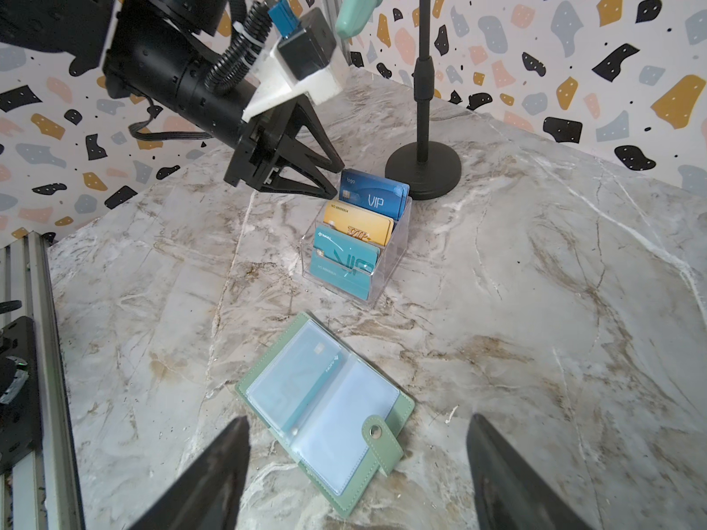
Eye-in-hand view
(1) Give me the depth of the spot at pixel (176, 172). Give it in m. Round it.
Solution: Close to 0.58 m.
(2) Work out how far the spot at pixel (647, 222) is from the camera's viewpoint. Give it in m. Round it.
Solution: It's roughly 0.34 m from the lens.
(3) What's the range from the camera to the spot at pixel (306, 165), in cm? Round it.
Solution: Close to 28 cm.
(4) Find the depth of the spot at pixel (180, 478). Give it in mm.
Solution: The depth is 69 mm.
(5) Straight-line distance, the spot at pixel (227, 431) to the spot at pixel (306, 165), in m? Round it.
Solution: My estimate is 0.23 m.
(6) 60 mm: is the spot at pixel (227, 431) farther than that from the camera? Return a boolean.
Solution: true
